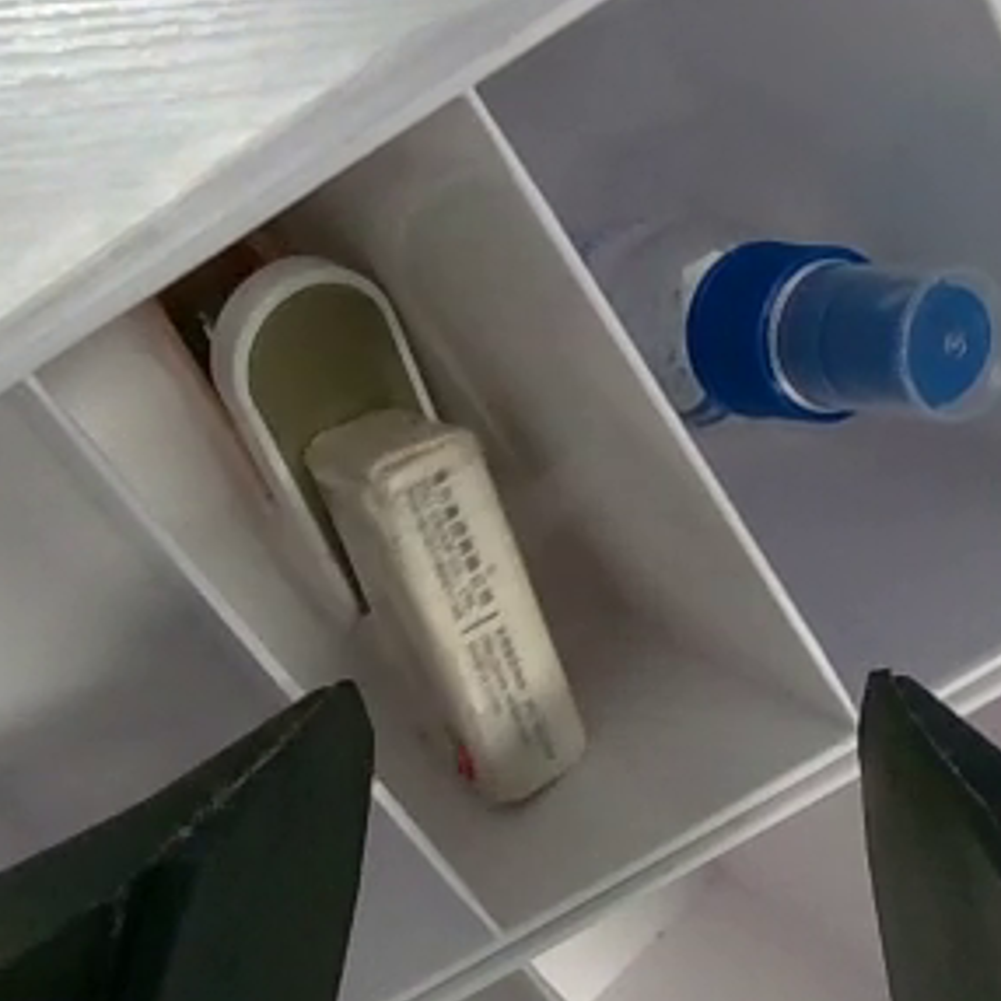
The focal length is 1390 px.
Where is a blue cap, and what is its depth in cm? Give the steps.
Pixel: (799, 330)
Endpoints: (839, 419), (853, 252)
Span in pixels = √((853 − 839)² + (419 − 252)²) = 168 px
Physical span ≈ 2.0 cm
Depth = focal length × physical span / span in pixels = 1390 × 2.0 / 168 = 16.5 cm
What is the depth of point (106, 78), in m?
0.223
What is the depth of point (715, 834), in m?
0.179
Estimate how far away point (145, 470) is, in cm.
23.2
